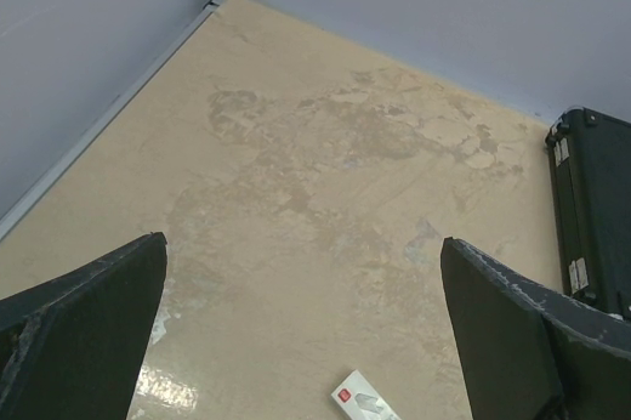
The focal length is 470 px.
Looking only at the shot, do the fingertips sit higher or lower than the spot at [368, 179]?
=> Lower.
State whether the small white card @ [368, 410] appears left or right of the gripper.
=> Right.
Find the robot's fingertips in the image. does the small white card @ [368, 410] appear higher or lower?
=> Lower.
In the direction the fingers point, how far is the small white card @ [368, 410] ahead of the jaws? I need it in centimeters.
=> 2.5 centimeters.
